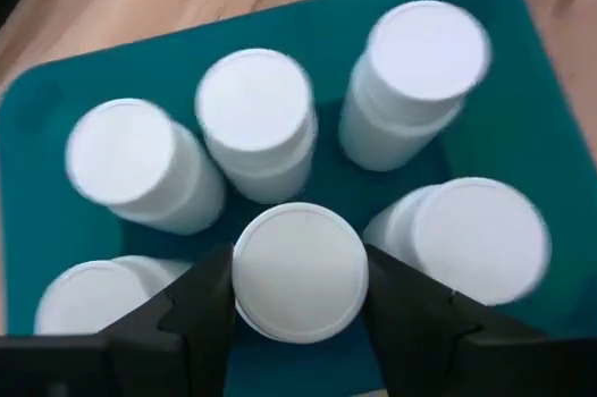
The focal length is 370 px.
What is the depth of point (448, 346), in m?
0.06
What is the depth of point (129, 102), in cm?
12.0
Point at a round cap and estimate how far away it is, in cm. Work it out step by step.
Location: (299, 265)
Opposite edges: (300, 203), (300, 343)
Size in the image = 343 - 203 = 140 px
True size ≈ 3.5 cm
Distance from the camera = focal length · true size / size in the image = 370 · 3.5 / 140 = 9.2 cm
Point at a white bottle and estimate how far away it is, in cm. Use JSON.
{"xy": [422, 64], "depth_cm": 11.1}
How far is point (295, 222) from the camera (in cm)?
9.6
